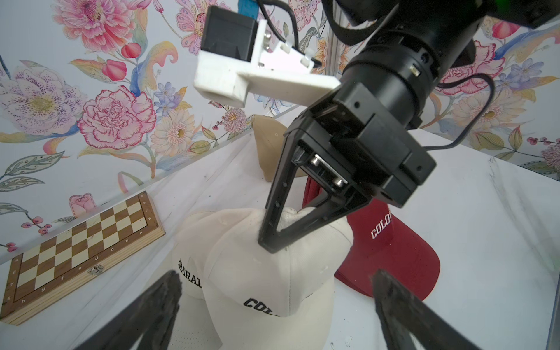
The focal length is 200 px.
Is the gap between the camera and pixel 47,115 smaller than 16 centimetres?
no
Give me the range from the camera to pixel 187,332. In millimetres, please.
298 millimetres
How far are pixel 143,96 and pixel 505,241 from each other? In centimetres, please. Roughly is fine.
80 centimetres
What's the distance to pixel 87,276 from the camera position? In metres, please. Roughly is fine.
0.35 metres
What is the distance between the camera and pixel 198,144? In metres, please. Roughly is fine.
0.61 metres
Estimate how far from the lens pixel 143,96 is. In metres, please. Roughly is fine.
0.46 metres
